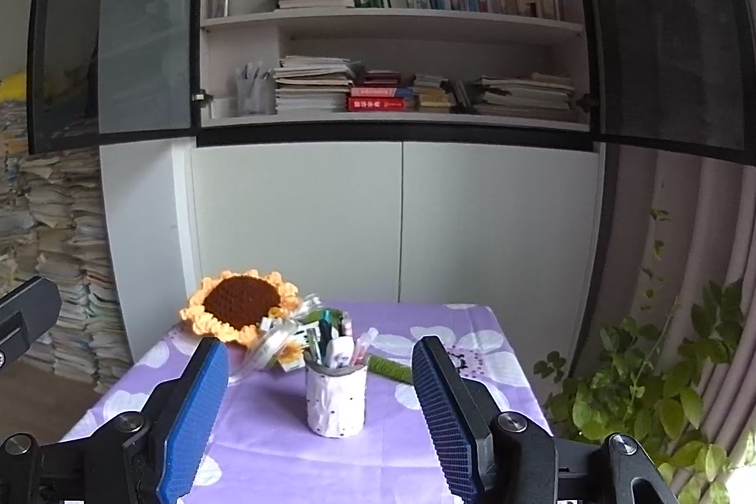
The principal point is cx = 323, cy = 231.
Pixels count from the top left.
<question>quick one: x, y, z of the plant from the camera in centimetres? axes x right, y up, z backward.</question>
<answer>(56.3, -28.4, -49.6)</answer>
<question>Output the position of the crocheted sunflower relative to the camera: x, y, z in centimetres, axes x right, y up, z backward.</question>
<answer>(-15.0, -10.4, -63.3)</answer>
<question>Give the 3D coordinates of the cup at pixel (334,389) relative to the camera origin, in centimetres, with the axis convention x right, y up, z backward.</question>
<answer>(1.3, -15.7, -40.2)</answer>
